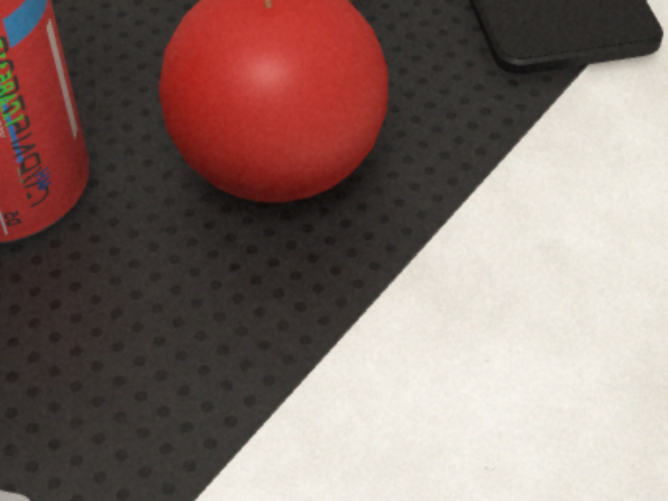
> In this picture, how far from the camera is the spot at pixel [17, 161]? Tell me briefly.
I'd estimate 408 mm.
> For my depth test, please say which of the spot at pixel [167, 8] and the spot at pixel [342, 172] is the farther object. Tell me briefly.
Probably the spot at pixel [167, 8].
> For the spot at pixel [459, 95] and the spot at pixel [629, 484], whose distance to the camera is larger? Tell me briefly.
Looks like the spot at pixel [459, 95].
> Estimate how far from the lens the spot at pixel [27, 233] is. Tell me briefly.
It's 434 mm away.
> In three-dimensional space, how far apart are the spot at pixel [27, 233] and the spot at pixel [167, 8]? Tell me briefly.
138 mm or so.
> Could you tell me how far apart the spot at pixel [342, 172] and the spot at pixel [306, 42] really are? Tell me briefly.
My estimate is 49 mm.
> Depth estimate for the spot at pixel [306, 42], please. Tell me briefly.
Close to 398 mm.
